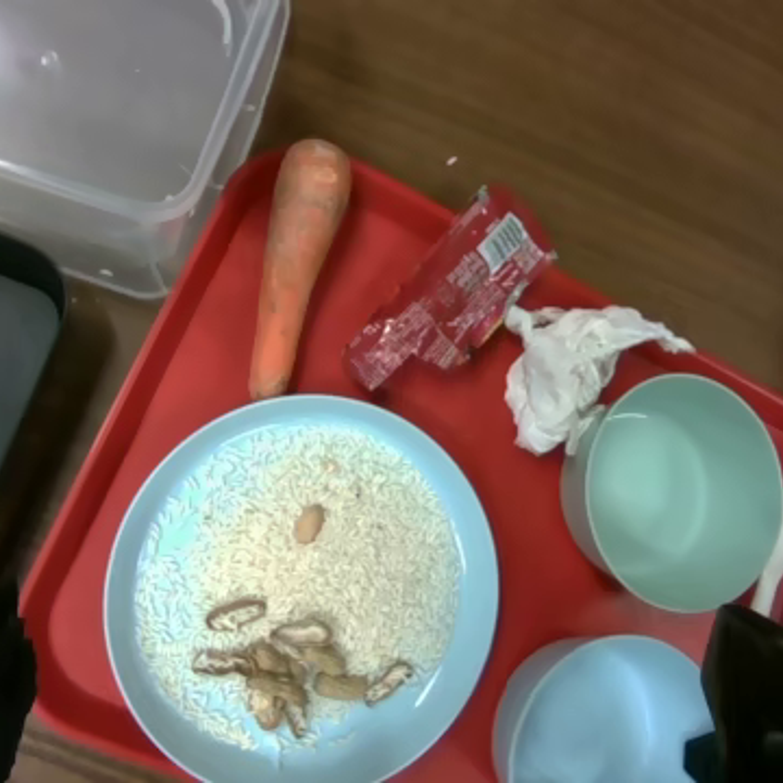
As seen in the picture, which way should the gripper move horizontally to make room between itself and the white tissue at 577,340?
left

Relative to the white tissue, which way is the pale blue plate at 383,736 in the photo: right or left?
left

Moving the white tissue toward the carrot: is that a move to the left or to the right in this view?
left

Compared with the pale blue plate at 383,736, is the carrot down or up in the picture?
up

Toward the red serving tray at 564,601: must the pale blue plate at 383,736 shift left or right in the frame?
right

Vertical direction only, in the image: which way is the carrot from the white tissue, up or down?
up

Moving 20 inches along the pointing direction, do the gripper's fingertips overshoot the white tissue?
yes

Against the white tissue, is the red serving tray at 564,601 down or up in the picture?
down

